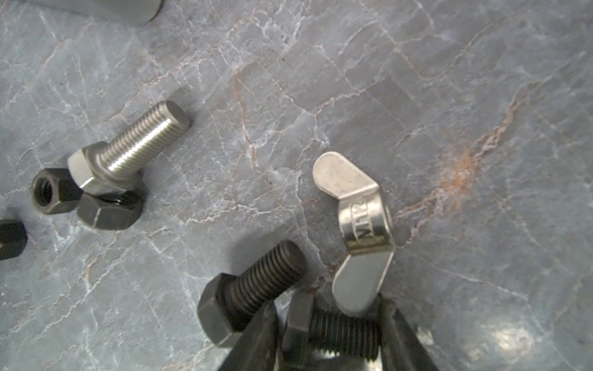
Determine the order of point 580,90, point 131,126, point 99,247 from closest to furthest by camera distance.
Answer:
1. point 580,90
2. point 131,126
3. point 99,247

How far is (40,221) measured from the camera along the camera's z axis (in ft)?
0.557

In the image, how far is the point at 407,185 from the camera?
0.090 m

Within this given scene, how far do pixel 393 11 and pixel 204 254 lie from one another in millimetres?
129

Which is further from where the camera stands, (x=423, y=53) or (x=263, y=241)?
(x=263, y=241)

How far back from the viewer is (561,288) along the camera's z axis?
7.4cm

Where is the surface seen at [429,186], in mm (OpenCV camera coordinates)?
(50, 0, 87)

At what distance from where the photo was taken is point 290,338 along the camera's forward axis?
0.091m

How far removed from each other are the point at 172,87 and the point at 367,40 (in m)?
0.096

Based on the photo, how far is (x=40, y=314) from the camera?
0.173 m

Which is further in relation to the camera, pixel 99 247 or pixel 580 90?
pixel 99 247

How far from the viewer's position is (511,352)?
0.265 ft

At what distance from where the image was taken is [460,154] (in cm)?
8.3

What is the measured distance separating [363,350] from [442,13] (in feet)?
0.387

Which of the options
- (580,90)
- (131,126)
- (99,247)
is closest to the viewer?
(580,90)

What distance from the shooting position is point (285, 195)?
10.9cm

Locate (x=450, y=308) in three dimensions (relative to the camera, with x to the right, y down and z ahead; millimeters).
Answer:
(57, 43, 87)

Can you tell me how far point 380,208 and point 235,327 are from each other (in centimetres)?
6.7

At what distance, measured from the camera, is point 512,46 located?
7.5cm

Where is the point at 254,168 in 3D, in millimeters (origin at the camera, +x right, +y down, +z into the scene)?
(-18, -8, 114)

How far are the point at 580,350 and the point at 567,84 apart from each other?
0.083 m

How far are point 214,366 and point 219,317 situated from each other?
48 mm

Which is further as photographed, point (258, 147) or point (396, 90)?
point (258, 147)
